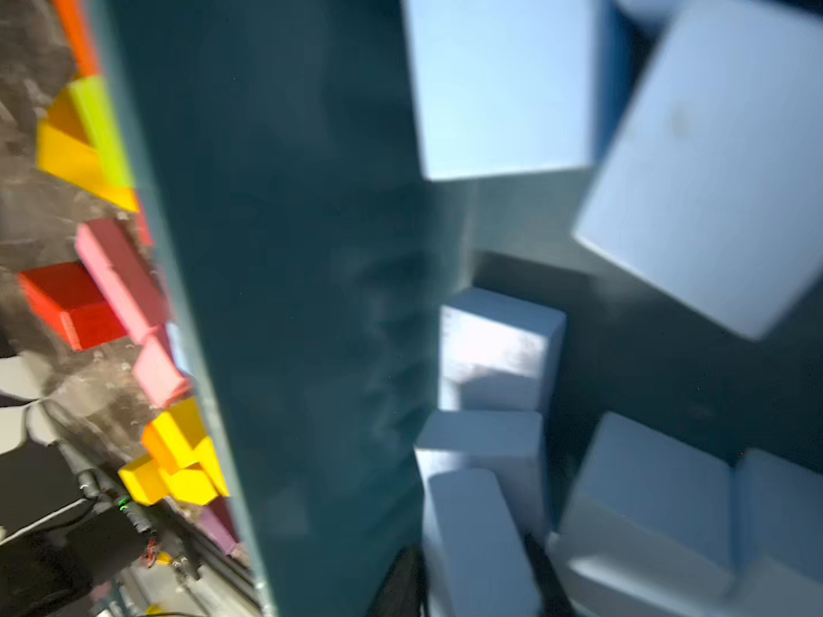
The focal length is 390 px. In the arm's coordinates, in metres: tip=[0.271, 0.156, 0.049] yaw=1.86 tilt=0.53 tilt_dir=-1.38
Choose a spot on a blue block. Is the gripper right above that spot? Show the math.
Blue block: at (517, 58)
Going straight down, the gripper lands at: (466, 564)
Gap right in the picture ≈ 0.007 m
Gap up in the picture ≈ 0.097 m
Picture right, in the arm's axes = (cos(yaw), sin(yaw)) = (cos(1.86), sin(1.86)) = (-0.285, 0.958)
Picture up, in the arm's axes = (-sin(yaw), cos(yaw)) = (-0.958, -0.285)
Move = gap right × picture right + gap up × picture up = 0.007 × (-0.285, 0.958) + 0.097 × (-0.958, -0.285) = (-0.095, -0.021) m
Target = tip + move = (0.271, 0.156) + (-0.095, -0.021) = (0.176, 0.135) m
Distance to move = √((-0.095)² + (-0.021)²) = 0.097 m
Lined up (within 0.02 m)? 0.097 ≥ 0.02, so no
